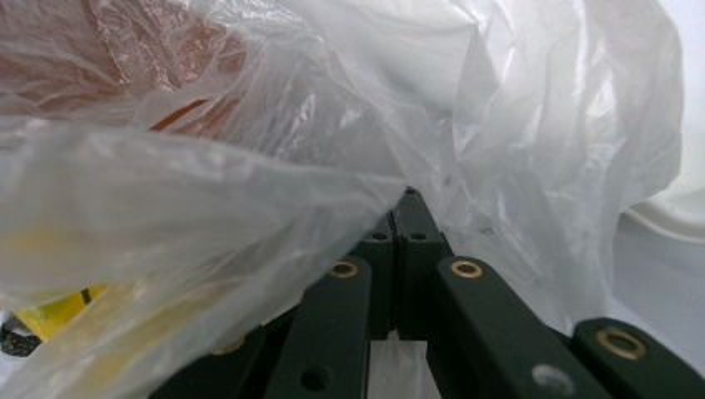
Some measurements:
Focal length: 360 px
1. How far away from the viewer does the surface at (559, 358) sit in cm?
5.1
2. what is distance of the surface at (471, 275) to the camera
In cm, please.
7.3
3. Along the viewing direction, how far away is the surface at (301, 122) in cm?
17.0
